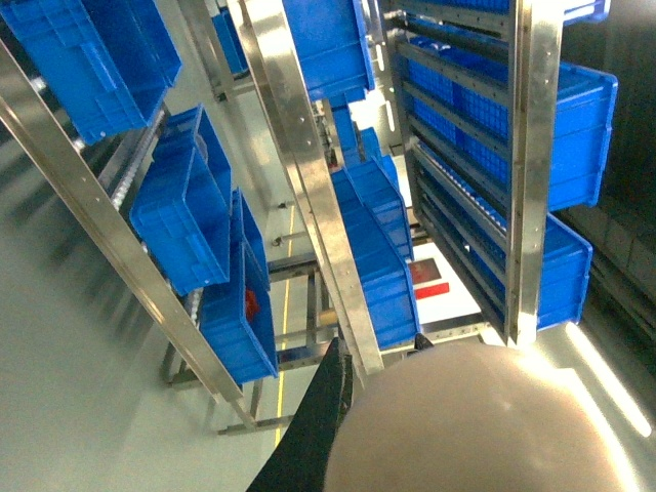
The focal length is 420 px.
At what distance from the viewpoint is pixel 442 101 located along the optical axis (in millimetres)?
1554

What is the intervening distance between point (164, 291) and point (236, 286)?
317 mm

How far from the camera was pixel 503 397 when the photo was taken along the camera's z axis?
2.70 inches

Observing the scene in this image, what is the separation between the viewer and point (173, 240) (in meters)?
1.139

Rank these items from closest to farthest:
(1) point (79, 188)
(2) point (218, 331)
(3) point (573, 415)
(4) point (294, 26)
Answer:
(3) point (573, 415) < (4) point (294, 26) < (1) point (79, 188) < (2) point (218, 331)

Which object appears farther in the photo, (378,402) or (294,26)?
(294,26)

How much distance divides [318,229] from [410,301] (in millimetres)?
445

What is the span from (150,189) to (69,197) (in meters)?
0.234

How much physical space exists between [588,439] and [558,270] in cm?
140.7

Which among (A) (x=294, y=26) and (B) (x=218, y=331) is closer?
(A) (x=294, y=26)

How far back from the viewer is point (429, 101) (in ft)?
5.228

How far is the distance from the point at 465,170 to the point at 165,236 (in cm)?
101.4

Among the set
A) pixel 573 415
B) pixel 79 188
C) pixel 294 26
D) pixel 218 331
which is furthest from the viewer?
pixel 218 331

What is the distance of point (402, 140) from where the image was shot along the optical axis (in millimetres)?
1991

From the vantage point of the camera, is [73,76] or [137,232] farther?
[137,232]

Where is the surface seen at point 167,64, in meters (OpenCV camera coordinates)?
(-0.610, -0.687, 1.477)

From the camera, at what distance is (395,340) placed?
1.472 meters

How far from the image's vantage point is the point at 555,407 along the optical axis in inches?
2.60

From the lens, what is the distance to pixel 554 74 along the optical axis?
87.4cm

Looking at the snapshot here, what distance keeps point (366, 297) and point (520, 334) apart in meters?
0.584

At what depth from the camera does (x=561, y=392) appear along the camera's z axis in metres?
0.069

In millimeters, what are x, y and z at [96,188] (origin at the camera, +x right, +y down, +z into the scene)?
(-581, -161, 992)

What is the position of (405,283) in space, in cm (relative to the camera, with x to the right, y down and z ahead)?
(21.7, 9.2, 131.4)
